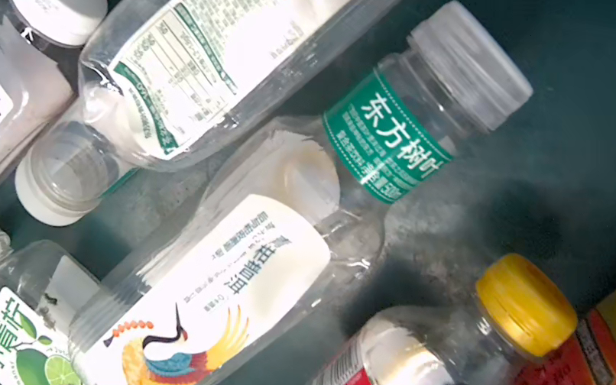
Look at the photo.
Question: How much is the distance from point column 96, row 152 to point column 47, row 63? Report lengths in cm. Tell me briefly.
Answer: As the crow flies, point column 96, row 152 to point column 47, row 63 is 4.8 cm.

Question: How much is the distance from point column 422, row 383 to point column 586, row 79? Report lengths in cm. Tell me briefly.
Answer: As the crow flies, point column 422, row 383 to point column 586, row 79 is 11.8 cm.

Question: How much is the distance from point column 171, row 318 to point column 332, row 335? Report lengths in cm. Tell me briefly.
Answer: As the crow flies, point column 171, row 318 to point column 332, row 335 is 9.1 cm.

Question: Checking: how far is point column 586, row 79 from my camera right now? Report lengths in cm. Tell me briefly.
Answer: Point column 586, row 79 is at a depth of 19.7 cm.

